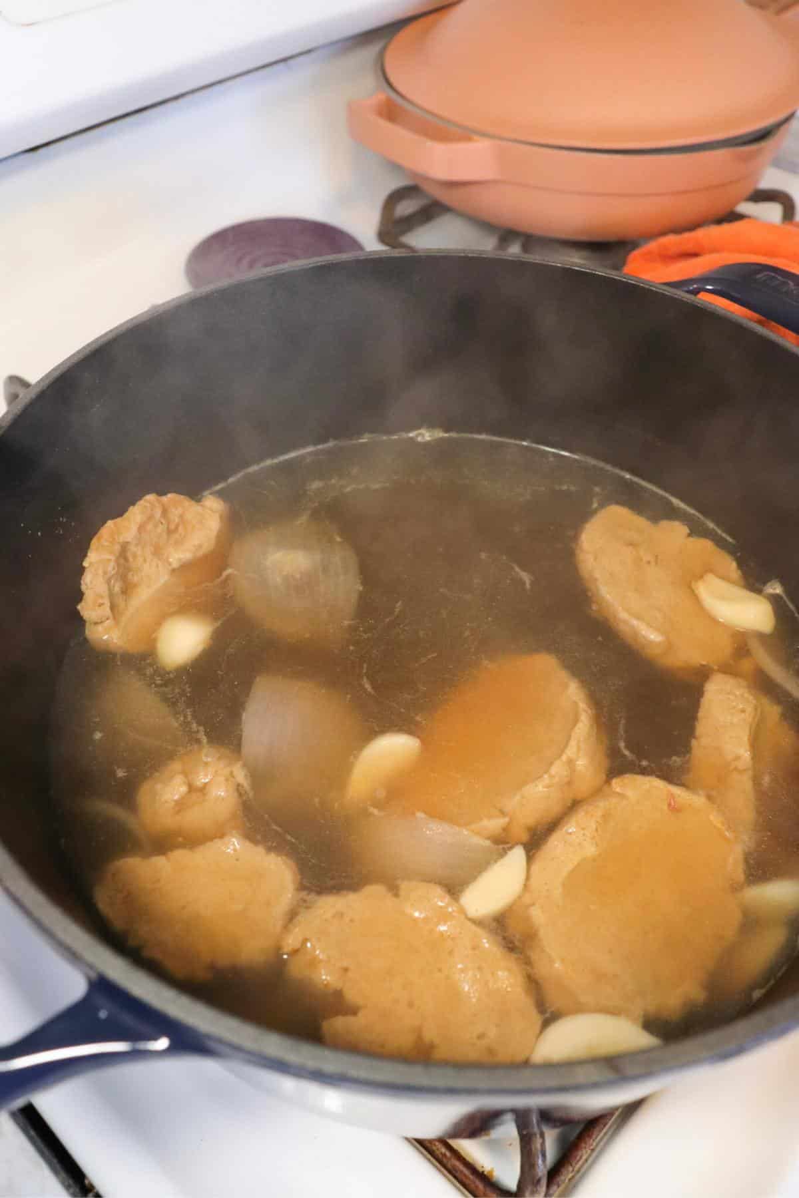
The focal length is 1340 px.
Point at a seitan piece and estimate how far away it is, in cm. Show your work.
Position in the image: (413, 978)
Edge pixels: (291, 925), (538, 1030)
Size in the image = √((538 - 291)² + (1030 - 925)²) = 268 px
True size ≈ 8.3 cm
Distance = focal length × true size / size in the image = 1340 × 8.3 / 268 = 41.5 cm
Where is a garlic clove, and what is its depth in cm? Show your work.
Position in the image: (590, 1037)
Edge pixels: (536, 1043), (656, 1036)
Size in the image = √((656 - 536)² + (1043 - 1036)²) = 120 px
True size ≈ 3.6 cm
Distance = focal length × true size / size in the image = 1340 × 3.6 / 120 = 40.2 cm
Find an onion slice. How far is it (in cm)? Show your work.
Position in the image: (419, 850)
Edge pixels: (351, 841), (496, 860)
Size in the image = √((496 - 351)² + (860 - 841)²) = 146 px
True size ≈ 4.9 cm
Distance = focal length × true size / size in the image = 1340 × 4.9 / 146 = 45.0 cm
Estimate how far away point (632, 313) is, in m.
0.553
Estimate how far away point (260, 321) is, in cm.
55.3
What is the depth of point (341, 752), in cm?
47.5
